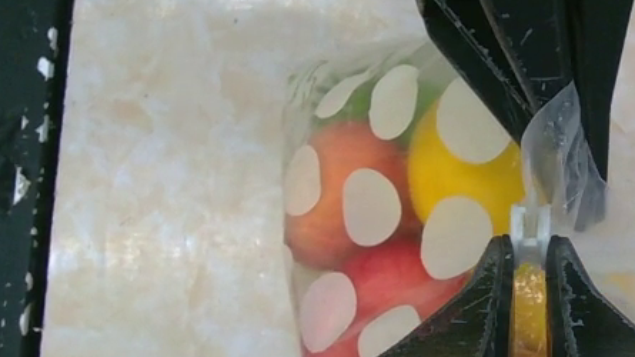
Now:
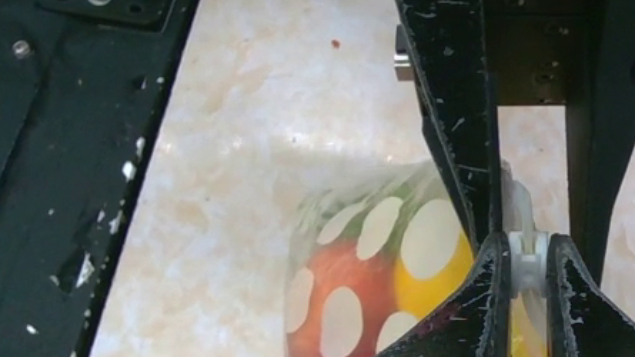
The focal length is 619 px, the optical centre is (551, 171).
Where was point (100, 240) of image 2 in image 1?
[30, 150]
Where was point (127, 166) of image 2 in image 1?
[43, 62]
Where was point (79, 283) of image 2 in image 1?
[16, 199]
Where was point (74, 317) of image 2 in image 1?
[20, 237]
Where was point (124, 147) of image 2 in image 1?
[34, 40]
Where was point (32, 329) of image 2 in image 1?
out of view
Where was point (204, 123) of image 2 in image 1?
[126, 6]
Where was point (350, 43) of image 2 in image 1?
out of view
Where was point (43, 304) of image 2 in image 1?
out of view
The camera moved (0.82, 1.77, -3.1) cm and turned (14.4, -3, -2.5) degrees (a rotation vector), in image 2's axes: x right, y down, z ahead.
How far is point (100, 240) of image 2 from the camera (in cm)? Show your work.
Match in image 1: (30, 150)
Lens distortion: too large to triangulate
Depth by eye ≈ 34.1 cm
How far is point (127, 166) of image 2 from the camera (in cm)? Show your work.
Match in image 1: (43, 62)
Lens distortion: too large to triangulate
Depth by eye ≈ 36.1 cm
